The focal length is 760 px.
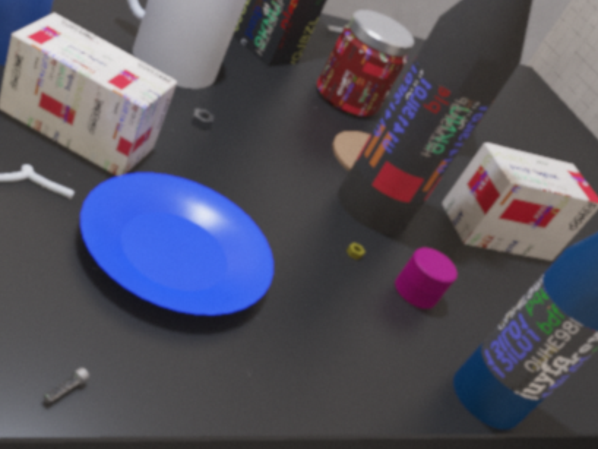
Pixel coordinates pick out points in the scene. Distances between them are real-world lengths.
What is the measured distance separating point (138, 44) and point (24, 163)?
0.239 m

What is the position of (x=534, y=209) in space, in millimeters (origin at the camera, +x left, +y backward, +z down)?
(-225, -761, -13)

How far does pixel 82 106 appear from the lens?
1.962ft

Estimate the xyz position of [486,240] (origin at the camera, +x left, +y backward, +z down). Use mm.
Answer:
(-184, -776, 17)

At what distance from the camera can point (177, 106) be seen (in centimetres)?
74.6

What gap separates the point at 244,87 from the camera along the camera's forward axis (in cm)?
83.3

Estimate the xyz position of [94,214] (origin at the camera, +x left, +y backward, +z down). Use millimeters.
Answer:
(153, -553, -8)

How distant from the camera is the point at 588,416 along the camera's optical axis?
646 mm

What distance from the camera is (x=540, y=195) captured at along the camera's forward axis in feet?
2.457

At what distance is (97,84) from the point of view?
584mm

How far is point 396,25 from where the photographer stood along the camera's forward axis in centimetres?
87.9

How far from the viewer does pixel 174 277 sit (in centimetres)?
55.4

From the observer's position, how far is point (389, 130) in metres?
0.681
